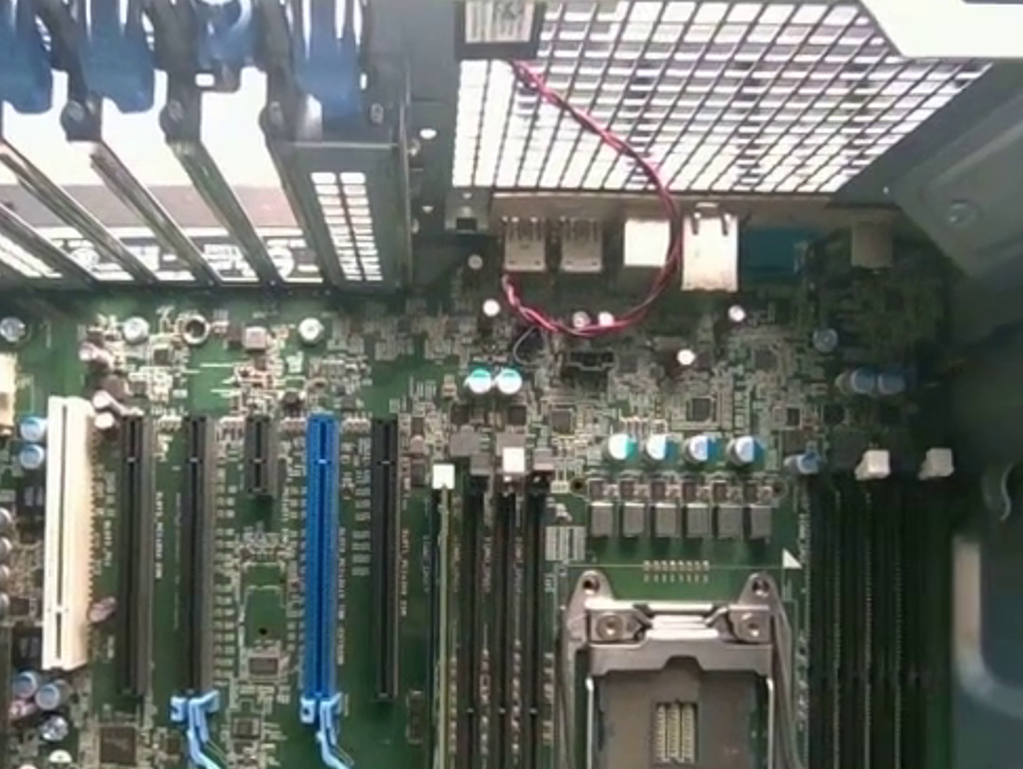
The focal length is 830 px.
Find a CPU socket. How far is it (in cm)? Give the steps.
Location: (676, 727)
Opposite edges: (582, 731), (778, 728)
Size in pixels = sqrt((778 - 582)^2 + (731 - 728)^2) = 196 px
Real size: about 6.4 cm
Distance = focal length * real size / size in pixels = 830 * 6.4 / 196 = 27.1 cm
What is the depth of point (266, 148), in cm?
17.3
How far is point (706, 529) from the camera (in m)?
0.269
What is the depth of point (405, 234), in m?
0.225
